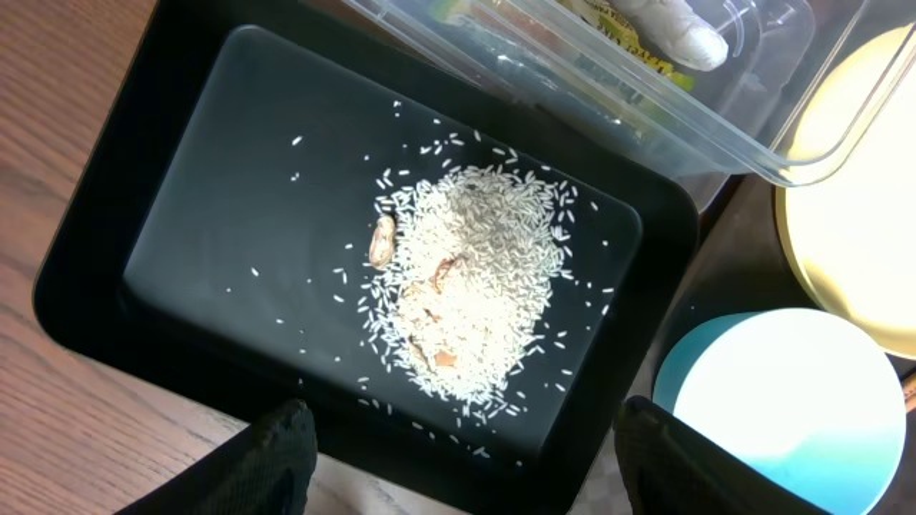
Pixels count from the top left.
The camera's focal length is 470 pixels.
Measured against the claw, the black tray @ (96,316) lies left.
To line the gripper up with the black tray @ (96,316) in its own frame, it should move 7.2 in left and 2.2 in down.
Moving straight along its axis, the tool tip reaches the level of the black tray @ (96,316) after 4.8 in.
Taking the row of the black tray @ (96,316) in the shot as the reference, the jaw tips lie below it.
